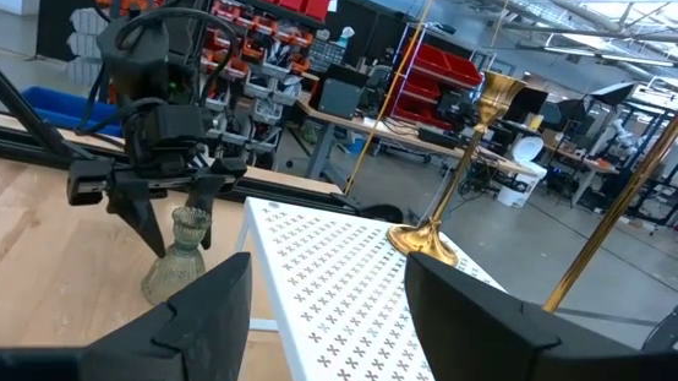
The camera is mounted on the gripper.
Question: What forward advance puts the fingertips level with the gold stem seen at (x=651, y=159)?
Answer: About 10.1 cm.

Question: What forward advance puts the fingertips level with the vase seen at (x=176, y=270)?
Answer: About 24.8 cm.

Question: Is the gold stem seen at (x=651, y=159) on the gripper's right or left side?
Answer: Right.

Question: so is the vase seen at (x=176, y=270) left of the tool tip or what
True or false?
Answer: True.

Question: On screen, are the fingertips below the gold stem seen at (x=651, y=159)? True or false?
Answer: True.

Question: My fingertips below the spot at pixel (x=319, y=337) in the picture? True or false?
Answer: False.

